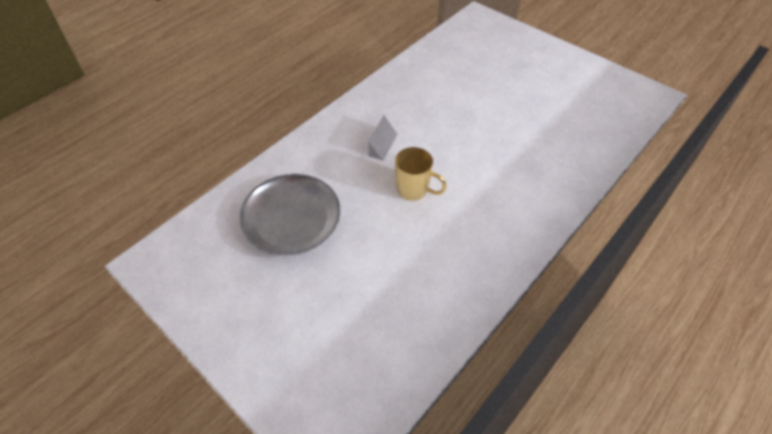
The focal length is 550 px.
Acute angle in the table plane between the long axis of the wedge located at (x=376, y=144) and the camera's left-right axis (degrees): 68°
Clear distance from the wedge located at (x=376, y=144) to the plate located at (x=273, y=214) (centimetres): 13 cm
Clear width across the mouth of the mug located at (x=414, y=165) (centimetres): 7 cm
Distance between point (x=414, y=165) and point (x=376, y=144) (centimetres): 10 cm
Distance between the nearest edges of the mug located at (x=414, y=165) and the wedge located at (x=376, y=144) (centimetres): 7 cm
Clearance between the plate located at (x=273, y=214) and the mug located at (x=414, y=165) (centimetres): 12 cm
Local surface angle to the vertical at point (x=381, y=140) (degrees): 35°
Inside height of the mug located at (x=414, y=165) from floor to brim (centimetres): 9 cm
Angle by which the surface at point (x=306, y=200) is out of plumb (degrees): 90°
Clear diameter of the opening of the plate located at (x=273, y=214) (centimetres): 20 cm
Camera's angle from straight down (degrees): 36°
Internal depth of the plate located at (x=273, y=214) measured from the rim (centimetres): 2 cm
